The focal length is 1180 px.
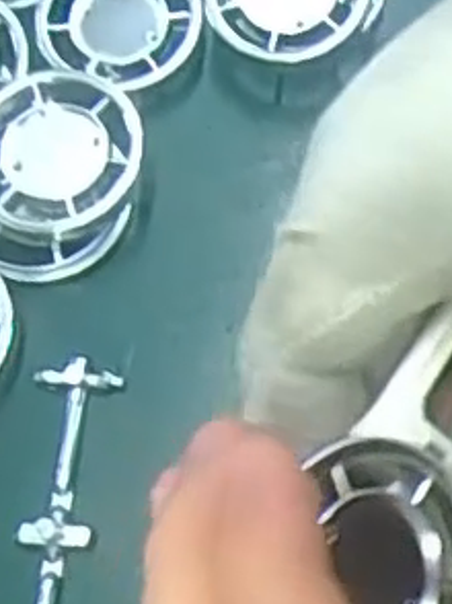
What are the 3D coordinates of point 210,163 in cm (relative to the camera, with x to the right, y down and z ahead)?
(-0.4, -3.2, 27.7)

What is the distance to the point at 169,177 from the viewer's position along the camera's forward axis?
0.275 m

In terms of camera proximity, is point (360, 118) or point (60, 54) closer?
point (360, 118)

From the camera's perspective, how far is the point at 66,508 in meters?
0.255

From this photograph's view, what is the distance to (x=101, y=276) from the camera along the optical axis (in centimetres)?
26.9

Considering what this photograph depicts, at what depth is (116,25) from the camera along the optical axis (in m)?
0.279

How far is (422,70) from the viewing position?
0.194 meters

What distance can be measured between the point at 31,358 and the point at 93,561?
1.76 inches

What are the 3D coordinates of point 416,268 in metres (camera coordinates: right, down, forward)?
(0.031, -0.005, 0.190)

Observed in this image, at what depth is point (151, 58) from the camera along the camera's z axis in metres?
0.277

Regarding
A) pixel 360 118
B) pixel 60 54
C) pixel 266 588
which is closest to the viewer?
pixel 266 588

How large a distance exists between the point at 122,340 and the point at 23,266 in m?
0.027

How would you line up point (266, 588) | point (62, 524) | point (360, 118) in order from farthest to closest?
point (62, 524), point (360, 118), point (266, 588)

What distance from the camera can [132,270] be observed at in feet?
0.886

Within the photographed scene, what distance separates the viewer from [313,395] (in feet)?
0.663

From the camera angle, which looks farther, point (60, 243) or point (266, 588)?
point (60, 243)

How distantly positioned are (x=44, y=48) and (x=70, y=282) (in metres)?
0.058

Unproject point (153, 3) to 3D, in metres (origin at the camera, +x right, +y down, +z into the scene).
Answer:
(-0.018, -0.071, 0.279)

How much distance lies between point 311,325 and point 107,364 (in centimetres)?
7.9

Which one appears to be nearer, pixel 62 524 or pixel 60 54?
pixel 62 524

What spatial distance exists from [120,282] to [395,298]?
3.60 inches

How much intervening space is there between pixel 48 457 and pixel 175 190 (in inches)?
2.55

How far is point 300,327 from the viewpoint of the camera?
0.197 m
